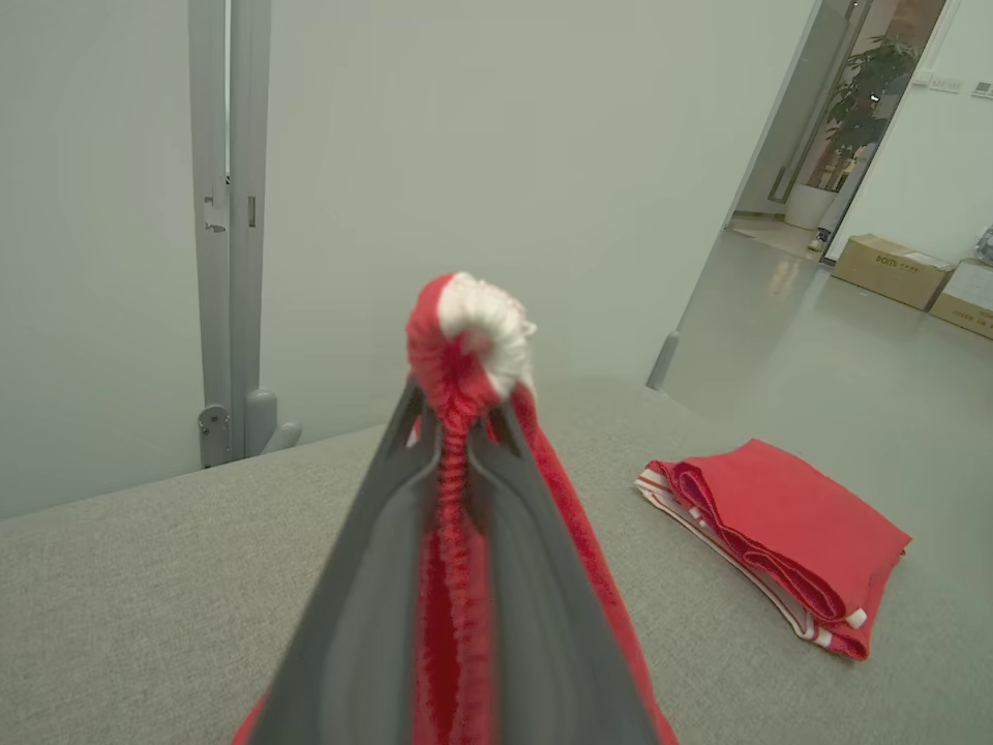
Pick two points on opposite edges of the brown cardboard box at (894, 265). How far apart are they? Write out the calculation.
Real size: about 29.6 cm
Opposite edges: (883, 295), (902, 246)
Size in the image = sqrt((902 - 883)^2 + (295 - 246)^2) = 53 px
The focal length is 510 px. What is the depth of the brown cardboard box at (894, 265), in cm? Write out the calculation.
Distance from the camera = focal length * real size / size in the image = 510 * 29.6 / 53 = 284.8 cm
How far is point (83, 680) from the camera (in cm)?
22.5
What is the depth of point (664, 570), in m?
0.351
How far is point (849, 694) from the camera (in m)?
0.296
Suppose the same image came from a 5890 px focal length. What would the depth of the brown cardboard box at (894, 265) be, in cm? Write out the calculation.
Distance from the camera = focal length * real size / size in the image = 5890 * 29.6 / 53 = 3289.5 cm
